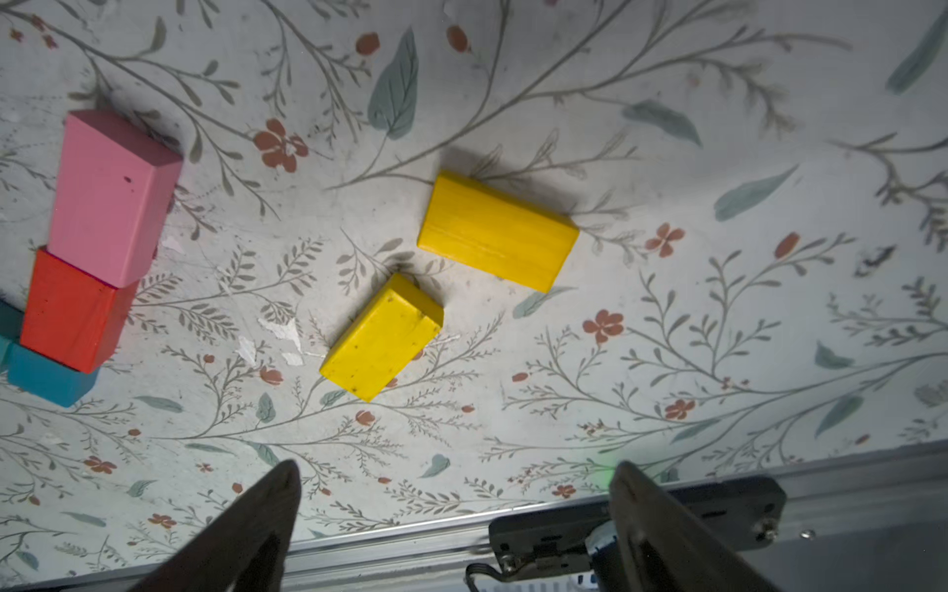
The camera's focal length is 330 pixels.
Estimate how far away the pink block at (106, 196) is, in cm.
13.4
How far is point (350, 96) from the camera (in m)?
0.123
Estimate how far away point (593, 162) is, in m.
0.133
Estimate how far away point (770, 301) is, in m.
0.161
